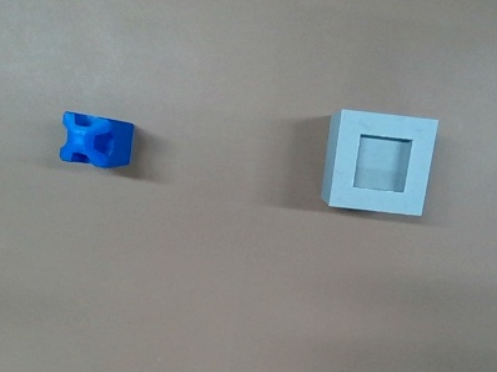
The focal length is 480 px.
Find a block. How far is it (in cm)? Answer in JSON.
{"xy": [380, 152], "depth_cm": 45.9}
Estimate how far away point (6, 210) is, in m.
0.54
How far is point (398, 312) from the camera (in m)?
0.57
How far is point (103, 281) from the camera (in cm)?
56.0
